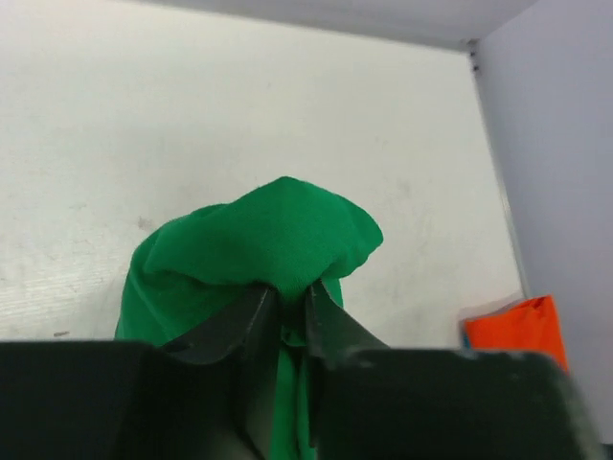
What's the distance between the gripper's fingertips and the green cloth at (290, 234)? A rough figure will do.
1 inch.
